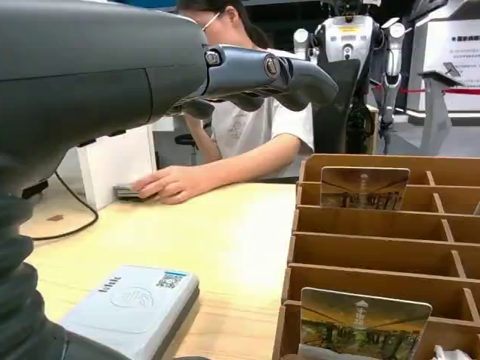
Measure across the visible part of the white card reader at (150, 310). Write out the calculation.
Physical size ≈ 8.2 cm
Edge pixels: (97, 286), (189, 328)
Size in pixels = √((189 − 97)² + (328 − 286)²) = 101 px
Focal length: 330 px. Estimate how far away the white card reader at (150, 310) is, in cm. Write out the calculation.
Depth = focal length × physical size ÷ size in pixels = 330 × 8.2 ÷ 101 = 26.8 cm
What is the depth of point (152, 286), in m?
0.266
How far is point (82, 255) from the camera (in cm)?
37.3
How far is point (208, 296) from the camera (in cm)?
29.5
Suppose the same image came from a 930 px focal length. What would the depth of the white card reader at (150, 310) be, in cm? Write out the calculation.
Depth = focal length × physical size ÷ size in pixels = 930 × 8.2 ÷ 101 = 75.5 cm
